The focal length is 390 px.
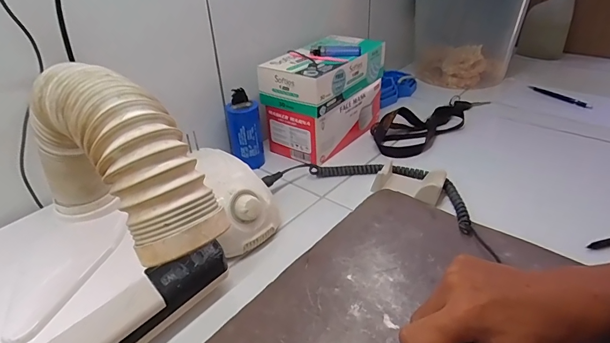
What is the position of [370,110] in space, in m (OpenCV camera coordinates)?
(0.115, -0.108, 0.684)

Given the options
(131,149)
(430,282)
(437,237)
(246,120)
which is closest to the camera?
(131,149)

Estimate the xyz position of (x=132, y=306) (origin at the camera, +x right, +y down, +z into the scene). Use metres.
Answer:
(-0.147, 0.116, 0.330)

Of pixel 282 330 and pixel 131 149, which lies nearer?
pixel 131 149

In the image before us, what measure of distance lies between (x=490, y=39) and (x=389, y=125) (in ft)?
1.621

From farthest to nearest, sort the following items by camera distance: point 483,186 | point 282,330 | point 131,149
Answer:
point 483,186 → point 282,330 → point 131,149

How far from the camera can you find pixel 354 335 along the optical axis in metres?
0.354

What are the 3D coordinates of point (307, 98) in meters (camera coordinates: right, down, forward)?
(0.004, -0.104, 0.549)

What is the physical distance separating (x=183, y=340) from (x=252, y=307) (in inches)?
2.74

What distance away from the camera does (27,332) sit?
296mm

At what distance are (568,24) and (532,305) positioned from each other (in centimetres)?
100.7

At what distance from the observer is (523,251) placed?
1.414 ft

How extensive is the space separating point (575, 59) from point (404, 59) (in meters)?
0.428

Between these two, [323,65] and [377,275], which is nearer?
[377,275]

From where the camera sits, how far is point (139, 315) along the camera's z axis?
0.332 metres

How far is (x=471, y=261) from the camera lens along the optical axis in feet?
1.108

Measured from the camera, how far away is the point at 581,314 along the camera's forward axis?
0.943 ft

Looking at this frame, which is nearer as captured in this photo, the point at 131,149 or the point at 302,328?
the point at 131,149

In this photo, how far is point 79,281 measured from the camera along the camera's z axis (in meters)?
0.333

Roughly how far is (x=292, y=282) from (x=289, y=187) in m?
0.185

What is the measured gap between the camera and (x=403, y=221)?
482 mm

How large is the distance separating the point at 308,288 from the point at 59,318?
0.220 m

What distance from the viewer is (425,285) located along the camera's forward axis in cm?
39.6
